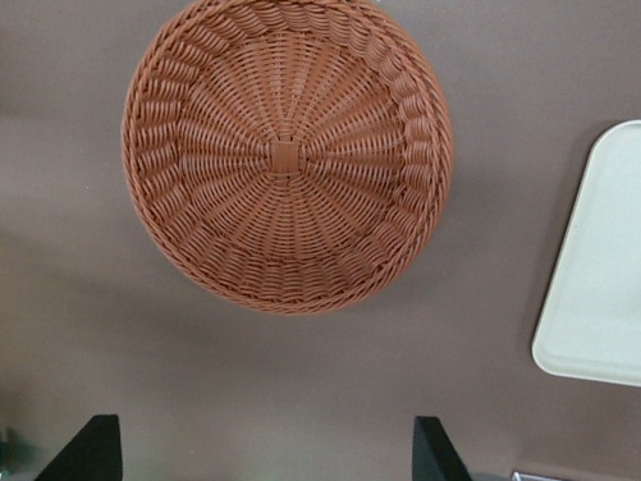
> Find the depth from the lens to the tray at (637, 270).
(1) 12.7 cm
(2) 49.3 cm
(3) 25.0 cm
(2)
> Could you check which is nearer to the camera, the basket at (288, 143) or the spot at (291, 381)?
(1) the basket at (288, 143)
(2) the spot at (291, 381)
(1)
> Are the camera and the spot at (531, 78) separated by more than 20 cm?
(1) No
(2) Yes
(2)
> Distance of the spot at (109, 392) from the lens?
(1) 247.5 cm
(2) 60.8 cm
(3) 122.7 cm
(2)
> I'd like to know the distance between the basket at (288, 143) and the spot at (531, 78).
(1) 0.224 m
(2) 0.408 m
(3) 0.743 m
(1)
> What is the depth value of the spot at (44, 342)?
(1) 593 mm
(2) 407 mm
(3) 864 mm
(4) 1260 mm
(1)
